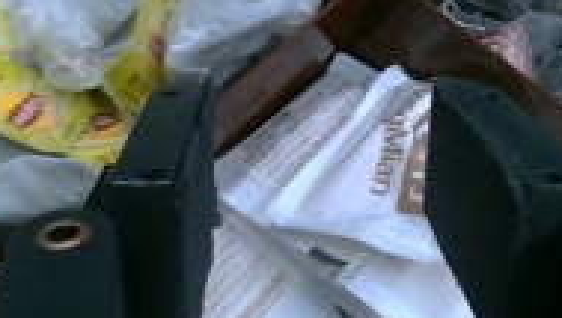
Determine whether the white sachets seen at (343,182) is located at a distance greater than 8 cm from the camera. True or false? true
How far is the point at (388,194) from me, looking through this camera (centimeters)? It's about 16.7 cm away.
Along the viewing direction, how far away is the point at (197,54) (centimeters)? Depth: 15.5 cm.
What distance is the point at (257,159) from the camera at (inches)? Maybe 6.9 in.
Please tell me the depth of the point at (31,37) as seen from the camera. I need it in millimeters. Approximately 146 mm.
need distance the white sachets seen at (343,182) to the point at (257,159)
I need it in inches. The distance is about 1.0 in.
